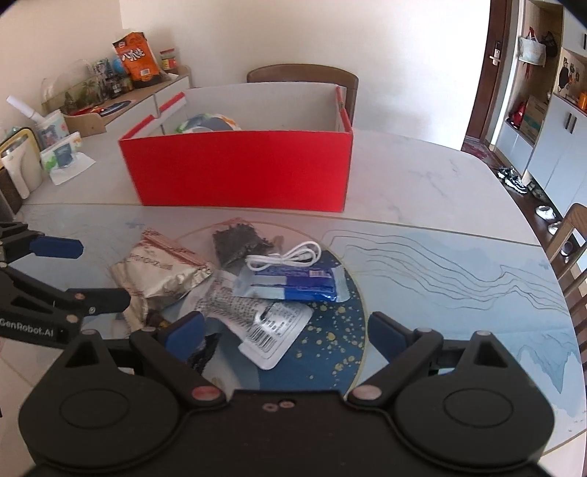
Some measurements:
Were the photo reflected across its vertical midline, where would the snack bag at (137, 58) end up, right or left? right
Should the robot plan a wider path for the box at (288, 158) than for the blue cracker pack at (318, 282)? yes
